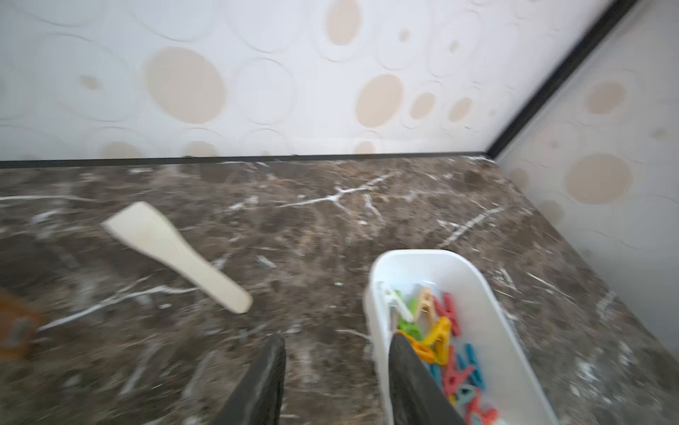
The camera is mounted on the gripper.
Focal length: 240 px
Estimate how much forward motion is left before the fingertips draw level with the pale wooden spatula at (176, 253). Give it in metres. Answer in a sentence.

Looking down the gripper's axis, the fingertips are behind the pale wooden spatula at (176, 253) by 0.184 m.

Relative to my fingertips, how far to the side is the pale wooden spatula at (176, 253) in metres? Answer in a sentence.

The side-to-side move that centers the gripper on the pale wooden spatula at (176, 253) is 0.202 m left.

